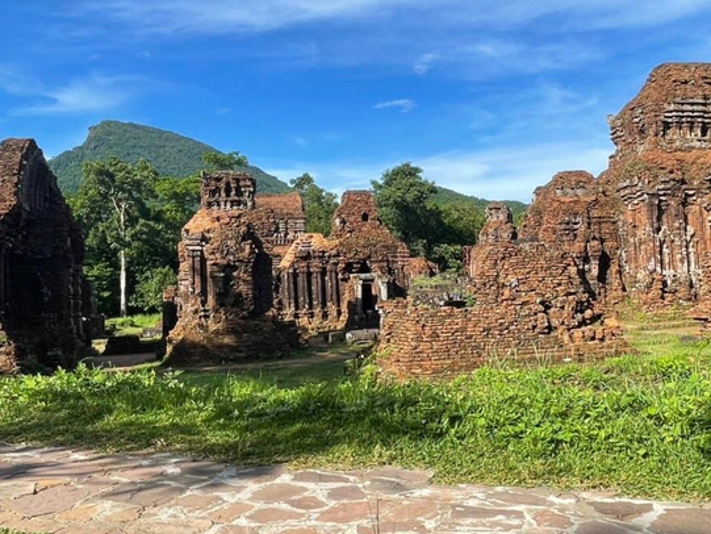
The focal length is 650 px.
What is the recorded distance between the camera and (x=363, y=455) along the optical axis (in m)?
5.52

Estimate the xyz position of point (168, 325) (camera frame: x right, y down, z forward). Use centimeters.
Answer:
(-626, 199, 2251)

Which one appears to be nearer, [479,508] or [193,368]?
[479,508]

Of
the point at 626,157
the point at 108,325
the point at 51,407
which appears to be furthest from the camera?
the point at 108,325

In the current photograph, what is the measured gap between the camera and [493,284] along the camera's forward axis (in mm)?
9943

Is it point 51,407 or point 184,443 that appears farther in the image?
point 51,407

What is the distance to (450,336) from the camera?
961 centimetres

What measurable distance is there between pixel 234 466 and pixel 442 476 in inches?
71.0

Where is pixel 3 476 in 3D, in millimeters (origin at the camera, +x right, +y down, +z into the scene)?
(-2861, 1715, 5502)

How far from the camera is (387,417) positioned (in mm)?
6098

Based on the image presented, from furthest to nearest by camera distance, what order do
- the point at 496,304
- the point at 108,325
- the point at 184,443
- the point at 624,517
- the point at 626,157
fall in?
the point at 108,325
the point at 626,157
the point at 496,304
the point at 184,443
the point at 624,517

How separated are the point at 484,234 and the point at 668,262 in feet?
30.1

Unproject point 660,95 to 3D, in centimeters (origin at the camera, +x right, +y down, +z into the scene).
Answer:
(1045, -589, 2183)

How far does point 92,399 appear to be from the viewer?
27.0ft

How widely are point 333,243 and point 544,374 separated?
73.3 ft

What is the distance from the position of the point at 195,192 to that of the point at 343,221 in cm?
3096

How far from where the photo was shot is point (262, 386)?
8311 millimetres

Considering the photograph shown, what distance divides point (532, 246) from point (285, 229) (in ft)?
98.8

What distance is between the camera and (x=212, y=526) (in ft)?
13.4

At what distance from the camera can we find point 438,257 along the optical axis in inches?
1981

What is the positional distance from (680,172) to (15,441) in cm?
2023

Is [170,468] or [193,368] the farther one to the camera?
[193,368]

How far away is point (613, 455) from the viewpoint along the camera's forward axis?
4.89 metres
